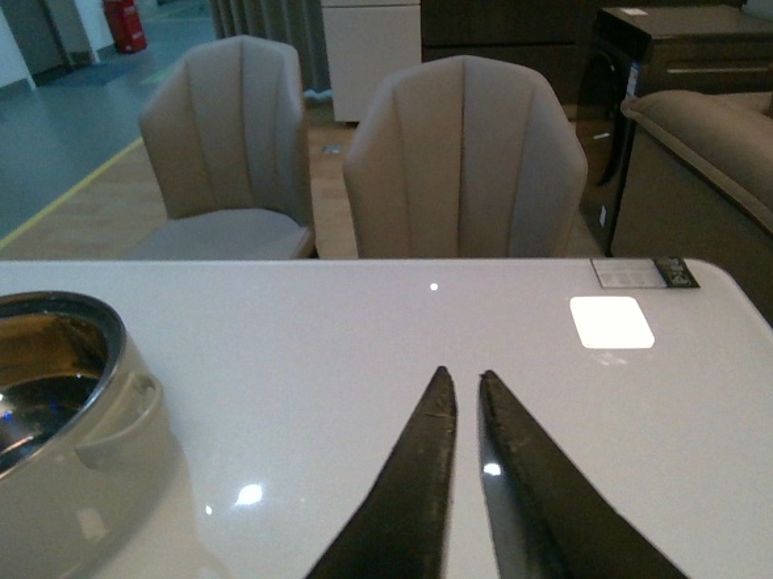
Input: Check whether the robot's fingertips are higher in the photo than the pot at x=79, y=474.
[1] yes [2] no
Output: [1] yes
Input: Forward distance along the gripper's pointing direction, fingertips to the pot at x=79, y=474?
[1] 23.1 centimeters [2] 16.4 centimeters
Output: [2] 16.4 centimeters
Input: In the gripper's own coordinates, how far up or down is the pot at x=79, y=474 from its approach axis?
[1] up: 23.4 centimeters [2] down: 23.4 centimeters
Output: [2] down: 23.4 centimeters
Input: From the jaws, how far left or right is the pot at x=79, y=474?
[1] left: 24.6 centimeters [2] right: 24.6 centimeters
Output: [1] left: 24.6 centimeters
